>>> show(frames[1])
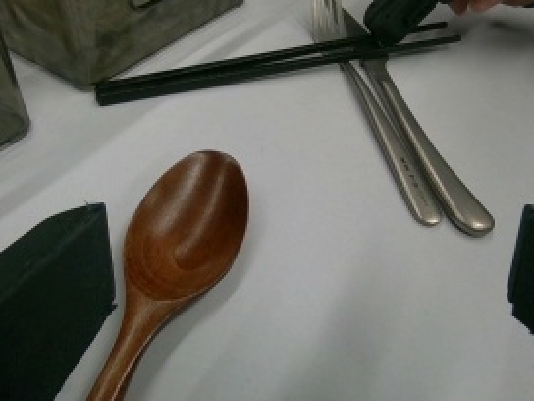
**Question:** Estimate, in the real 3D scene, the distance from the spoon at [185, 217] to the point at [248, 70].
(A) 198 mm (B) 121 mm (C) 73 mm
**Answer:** B

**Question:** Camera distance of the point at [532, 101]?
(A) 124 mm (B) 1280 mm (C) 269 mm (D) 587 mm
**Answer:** C

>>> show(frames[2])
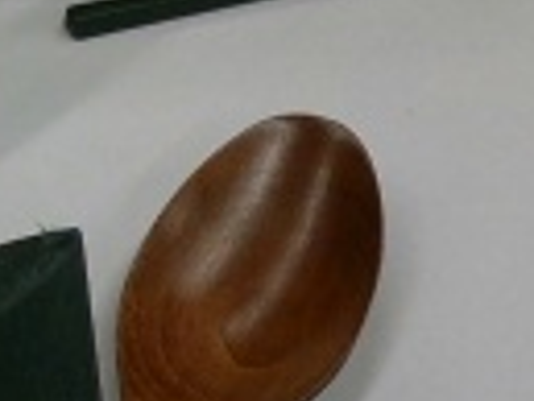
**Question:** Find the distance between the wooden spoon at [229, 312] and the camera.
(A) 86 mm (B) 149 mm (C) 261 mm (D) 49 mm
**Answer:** B

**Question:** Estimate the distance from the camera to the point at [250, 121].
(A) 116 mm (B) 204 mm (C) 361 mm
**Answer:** B

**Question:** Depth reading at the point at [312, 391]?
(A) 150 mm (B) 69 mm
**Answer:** A

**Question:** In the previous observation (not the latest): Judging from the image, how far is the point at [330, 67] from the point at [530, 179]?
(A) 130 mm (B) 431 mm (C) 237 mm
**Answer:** A

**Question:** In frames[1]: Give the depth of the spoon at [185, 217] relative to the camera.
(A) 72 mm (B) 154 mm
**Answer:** B

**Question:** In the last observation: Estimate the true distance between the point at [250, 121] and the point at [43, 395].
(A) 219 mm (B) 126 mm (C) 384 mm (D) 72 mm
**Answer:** B

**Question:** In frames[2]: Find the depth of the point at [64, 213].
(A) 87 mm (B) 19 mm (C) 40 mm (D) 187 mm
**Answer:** D

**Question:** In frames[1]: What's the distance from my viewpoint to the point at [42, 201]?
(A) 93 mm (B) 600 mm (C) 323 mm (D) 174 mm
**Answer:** D

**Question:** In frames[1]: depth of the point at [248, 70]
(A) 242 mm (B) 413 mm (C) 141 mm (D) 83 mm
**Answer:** A

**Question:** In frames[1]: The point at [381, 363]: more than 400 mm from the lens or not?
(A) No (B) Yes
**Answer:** A

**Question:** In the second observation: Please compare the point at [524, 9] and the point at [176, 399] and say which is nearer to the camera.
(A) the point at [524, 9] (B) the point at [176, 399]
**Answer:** B

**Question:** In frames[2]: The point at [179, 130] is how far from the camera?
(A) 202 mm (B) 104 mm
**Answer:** A

